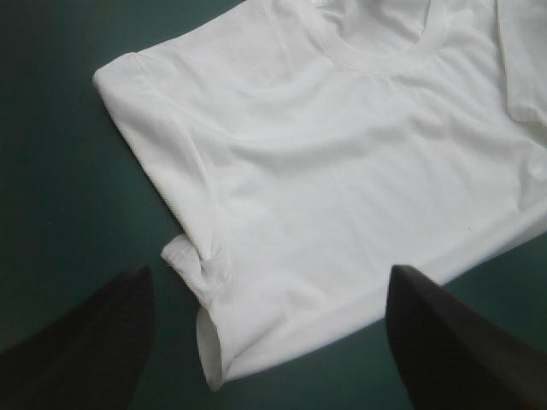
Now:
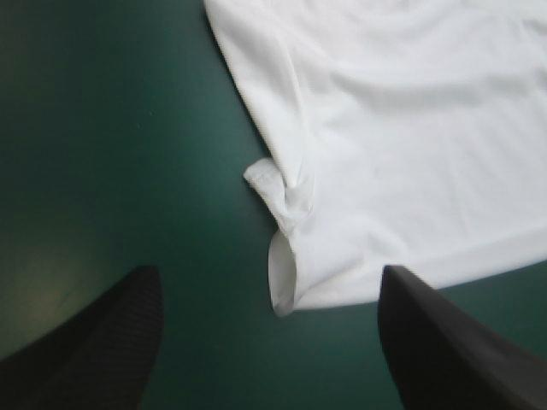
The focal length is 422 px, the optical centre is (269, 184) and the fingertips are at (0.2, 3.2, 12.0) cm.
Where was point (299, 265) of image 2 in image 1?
[222, 335]
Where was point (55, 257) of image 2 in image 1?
out of view
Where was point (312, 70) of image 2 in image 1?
[212, 146]
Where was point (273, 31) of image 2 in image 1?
[170, 115]
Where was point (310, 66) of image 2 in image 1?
[210, 142]
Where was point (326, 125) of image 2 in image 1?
[233, 195]
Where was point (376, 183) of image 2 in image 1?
[287, 240]
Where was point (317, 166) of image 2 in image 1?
[228, 235]
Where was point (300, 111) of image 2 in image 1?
[206, 185]
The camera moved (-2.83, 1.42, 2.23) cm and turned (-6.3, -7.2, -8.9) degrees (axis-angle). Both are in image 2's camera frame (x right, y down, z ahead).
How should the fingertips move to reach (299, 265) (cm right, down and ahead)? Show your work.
Match in image 1: (222, 335)
Lens distortion: small
Corrected for the turn = (222, 335) rotated by (6.3, 7.2, 8.9) degrees = (257, 279)
Shift in x = 257 - 299 = -42 px
Pixels from centre = 257 - 269 = -12 px
Depth = (focal length * move right - pixels from centre * move ahead) / shift = (422 * (-2.83) - (-12) * 2.23) / (-42) = (-1194.26 - (-26.76)) / (-42) = -1167.5 / (-42) = 27.8 cm
Right of the camera = (x - centre x) * depth / focal length = (299 - 269) * 27.8 / 422 = 2.0 cm
Down from the camera = (y - centre y) * depth / focal length = (265 - 184) * 27.8 / 422 = 5.3 cm
From the fingertips = (right, down, depth) - fingertips = (2.0, 5.3, 27.8) - (0.2, 3.2, 12.0) = (1.8, 2.1, 15.8) cm
Between the fingers? no
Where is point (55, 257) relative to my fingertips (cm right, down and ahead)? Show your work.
Match in image 1: out of view, so can't triangulate
Estimated depth ~ 30.6 cm
Right of the camera ~ -15.3 cm
Down from the camera ~ 5.3 cm
From the fingertips = (right, down, depth) - fingertips = (-15.3, 5.3, 30.6) - (0.2, 3.2, 12.0) = (-15.5, 2.1, 18.6) cm
Between the fingers? no
